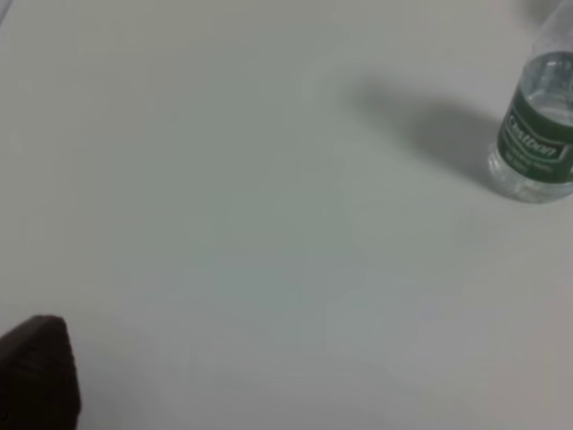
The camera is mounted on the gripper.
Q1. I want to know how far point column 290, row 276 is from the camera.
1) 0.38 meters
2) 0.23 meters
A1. 1

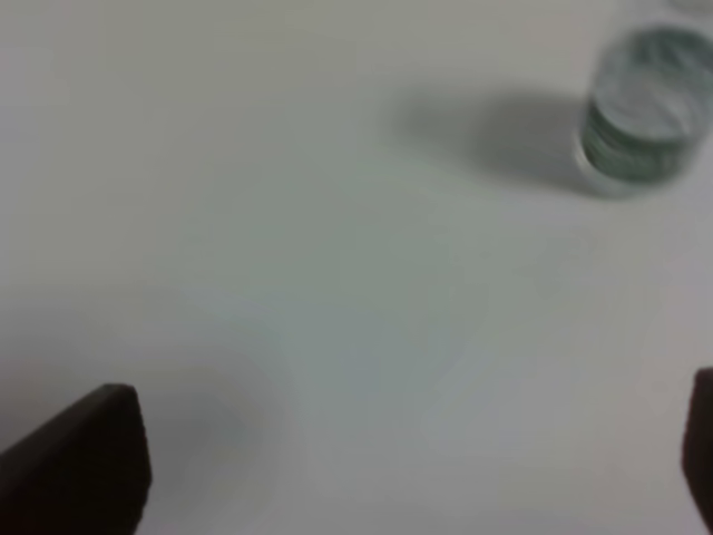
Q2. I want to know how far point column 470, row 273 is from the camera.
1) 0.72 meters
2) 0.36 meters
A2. 2

